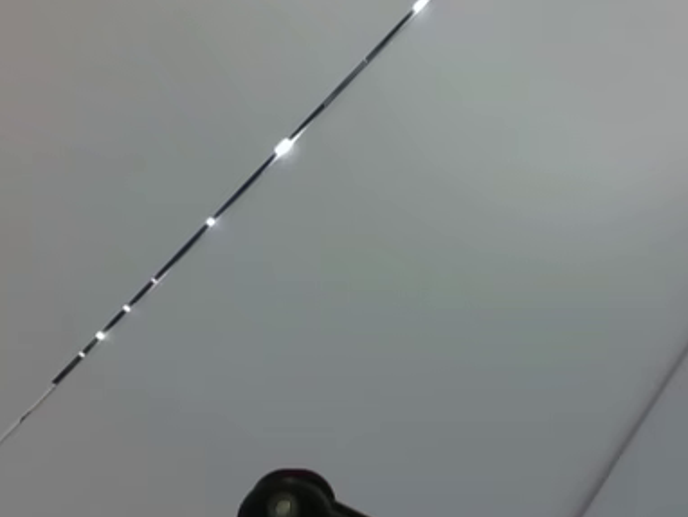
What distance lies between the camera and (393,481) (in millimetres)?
802

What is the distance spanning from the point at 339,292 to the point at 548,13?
0.291 meters

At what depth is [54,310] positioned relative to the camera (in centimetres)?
72.7

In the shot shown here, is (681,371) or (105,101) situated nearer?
(105,101)

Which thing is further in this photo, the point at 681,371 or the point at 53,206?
the point at 681,371

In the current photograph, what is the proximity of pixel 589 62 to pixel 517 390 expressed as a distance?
27.6 cm

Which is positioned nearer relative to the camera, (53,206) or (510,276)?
(53,206)

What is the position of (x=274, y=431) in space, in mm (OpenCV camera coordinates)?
(-49, 122, 776)

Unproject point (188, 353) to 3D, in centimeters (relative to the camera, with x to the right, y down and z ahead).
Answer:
(-10.7, 6.6, 75.9)

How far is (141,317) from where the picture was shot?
751mm

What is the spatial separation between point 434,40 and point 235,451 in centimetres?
34.7

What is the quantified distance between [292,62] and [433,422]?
288 millimetres

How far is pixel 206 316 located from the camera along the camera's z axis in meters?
0.768

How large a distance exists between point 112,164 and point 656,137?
44.7 centimetres

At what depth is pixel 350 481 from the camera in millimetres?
791

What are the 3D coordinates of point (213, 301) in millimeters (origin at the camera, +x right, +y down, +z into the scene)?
(-92, 30, 770)

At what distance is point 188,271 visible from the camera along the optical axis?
2.514 ft

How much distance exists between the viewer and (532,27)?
0.874 meters

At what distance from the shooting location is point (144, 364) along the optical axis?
74.8cm

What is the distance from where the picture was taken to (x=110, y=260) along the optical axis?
0.744m

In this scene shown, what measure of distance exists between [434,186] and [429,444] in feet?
0.642
